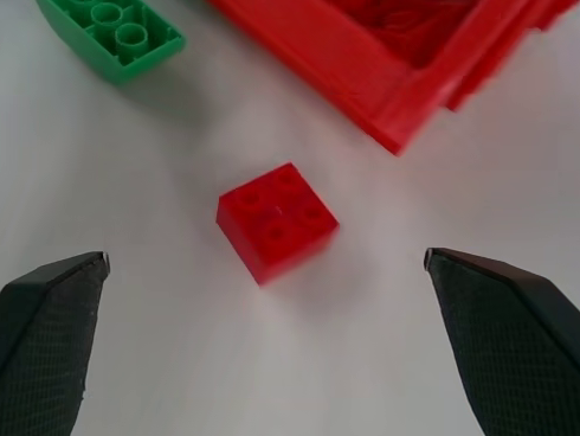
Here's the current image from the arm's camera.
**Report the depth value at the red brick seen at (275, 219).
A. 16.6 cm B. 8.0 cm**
A

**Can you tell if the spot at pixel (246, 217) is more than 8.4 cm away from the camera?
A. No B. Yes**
B

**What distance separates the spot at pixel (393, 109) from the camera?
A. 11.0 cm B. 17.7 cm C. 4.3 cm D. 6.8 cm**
B

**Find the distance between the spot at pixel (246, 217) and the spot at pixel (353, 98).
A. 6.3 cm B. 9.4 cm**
A

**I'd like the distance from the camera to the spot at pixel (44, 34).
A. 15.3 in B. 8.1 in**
B

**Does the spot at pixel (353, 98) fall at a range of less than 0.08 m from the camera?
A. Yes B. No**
B

